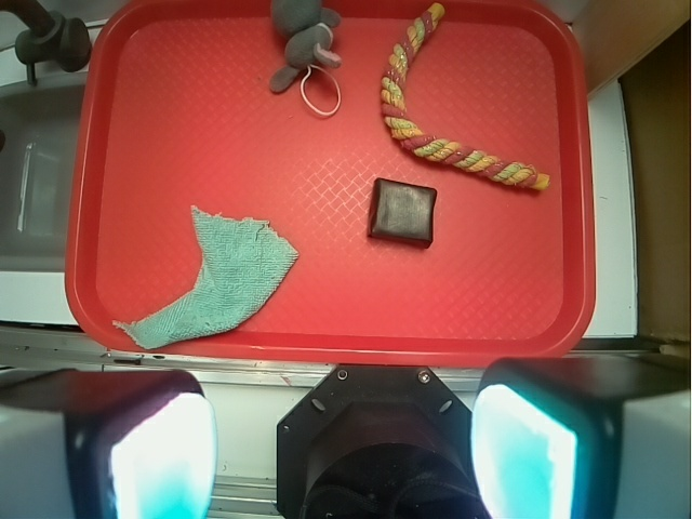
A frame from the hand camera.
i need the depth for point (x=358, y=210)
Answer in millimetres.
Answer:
283 mm, roughly.
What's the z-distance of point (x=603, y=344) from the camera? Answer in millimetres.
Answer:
Depth: 276 mm.
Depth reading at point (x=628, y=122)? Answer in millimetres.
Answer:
It's roughly 286 mm from the lens.
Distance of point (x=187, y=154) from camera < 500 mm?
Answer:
Yes
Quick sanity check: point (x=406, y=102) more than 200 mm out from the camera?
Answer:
Yes
